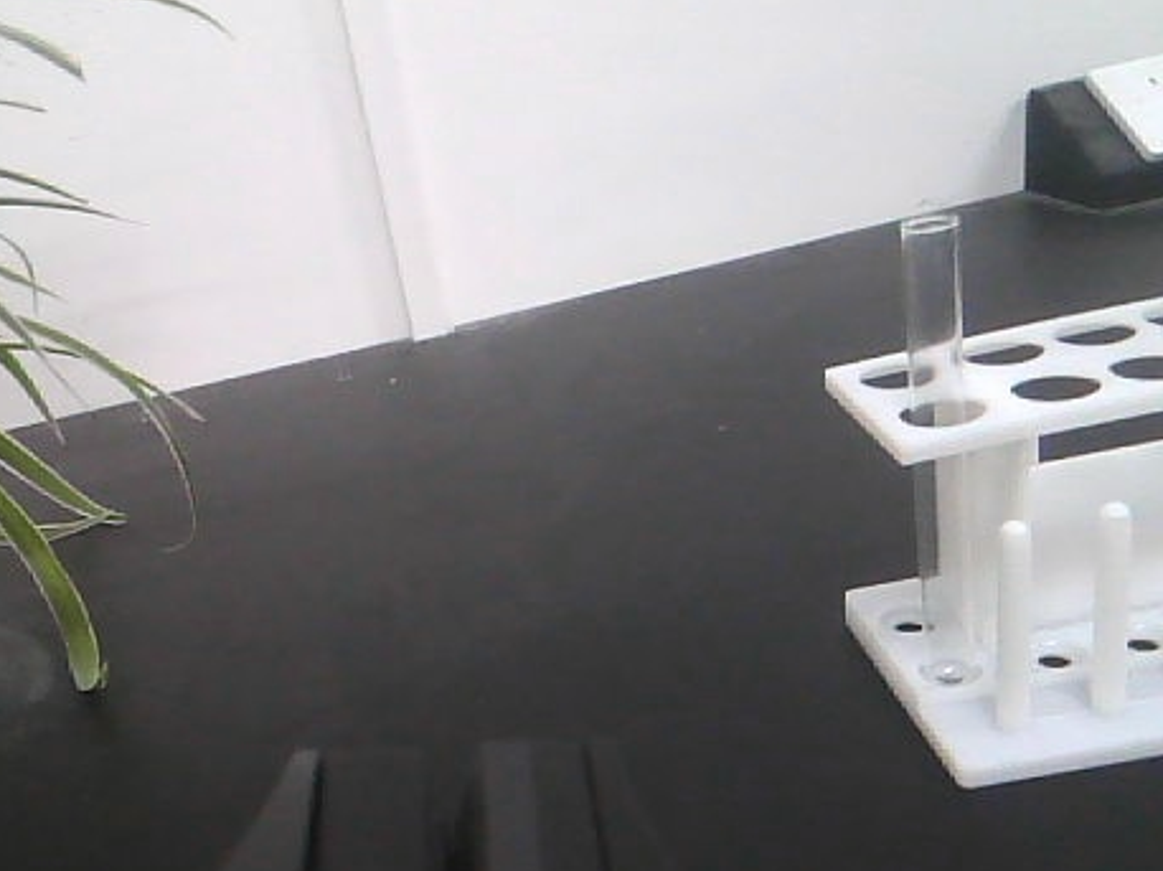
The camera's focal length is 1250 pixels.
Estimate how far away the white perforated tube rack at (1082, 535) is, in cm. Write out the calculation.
Physical size ≈ 13.9 cm
Edges: (1044, 322), (1122, 759)
Apparent size = √((1122 − 1044)² + (759 − 322)²) = 444 px
Distance = focal length × physical size ÷ apparent size = 1250 × 13.9 ÷ 444 = 39.1 cm
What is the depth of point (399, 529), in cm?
58.9
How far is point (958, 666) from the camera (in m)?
0.398
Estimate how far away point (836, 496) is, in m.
0.535
